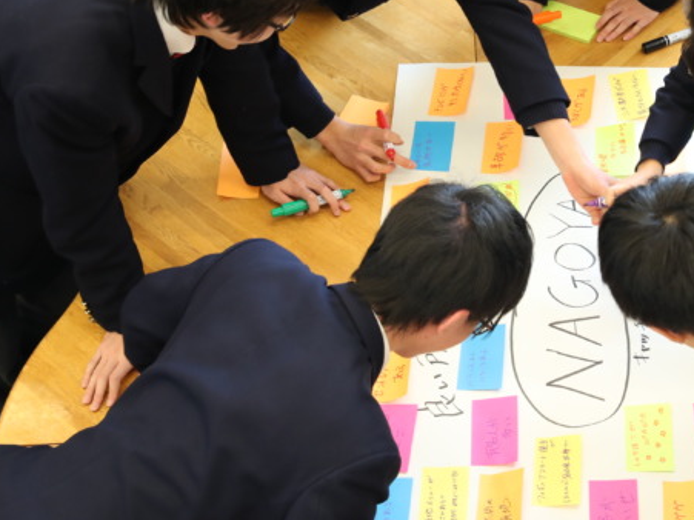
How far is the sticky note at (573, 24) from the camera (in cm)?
205.5
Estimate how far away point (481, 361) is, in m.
1.606
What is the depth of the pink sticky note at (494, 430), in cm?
153.4
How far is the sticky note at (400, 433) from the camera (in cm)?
154.6
